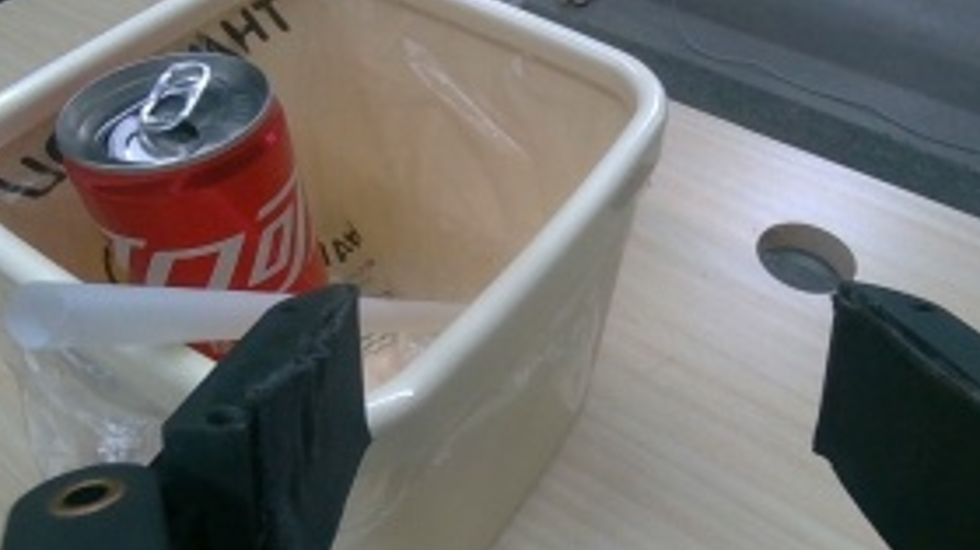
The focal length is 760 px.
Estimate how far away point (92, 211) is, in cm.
19.4
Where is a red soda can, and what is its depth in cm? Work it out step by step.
Location: (173, 131)
Opposite edges: (90, 211), (293, 157)
Span in pixels = √((293 − 90)² + (211 − 157)²) = 210 px
Actual span ≈ 5.2 cm
Depth = focal length × actual span ÷ span in pixels = 760 × 5.2 ÷ 210 = 18.8 cm
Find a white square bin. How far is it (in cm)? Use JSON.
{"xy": [477, 124], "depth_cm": 28.2}
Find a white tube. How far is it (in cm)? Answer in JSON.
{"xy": [57, 313], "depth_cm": 12.5}
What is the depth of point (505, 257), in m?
0.315
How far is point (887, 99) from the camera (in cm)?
161.2
